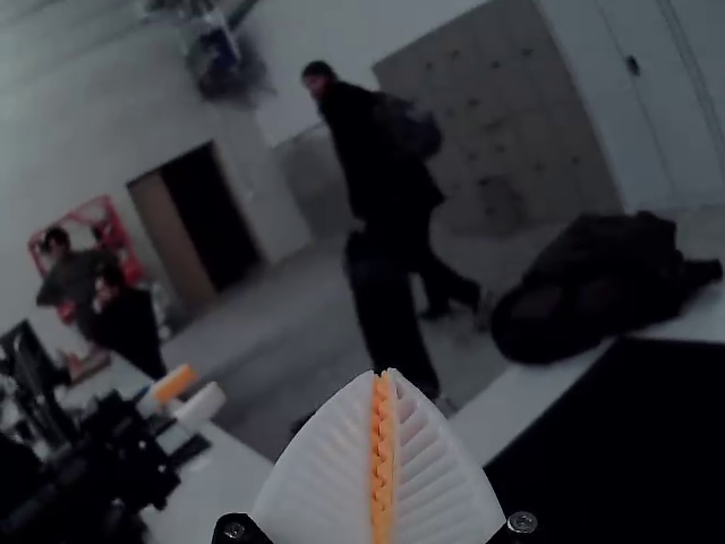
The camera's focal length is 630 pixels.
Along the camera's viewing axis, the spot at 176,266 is 6.511 metres out.
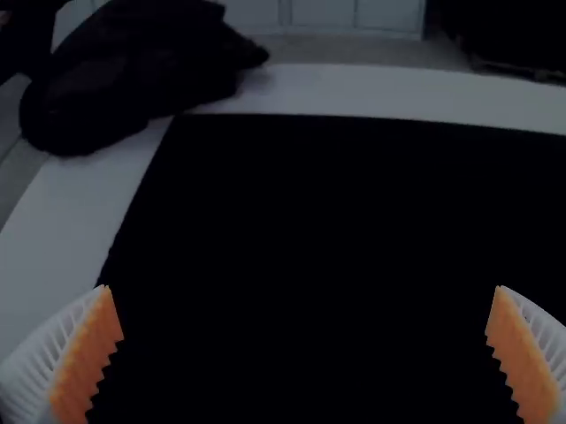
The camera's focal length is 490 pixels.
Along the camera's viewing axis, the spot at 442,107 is 0.823 metres out.
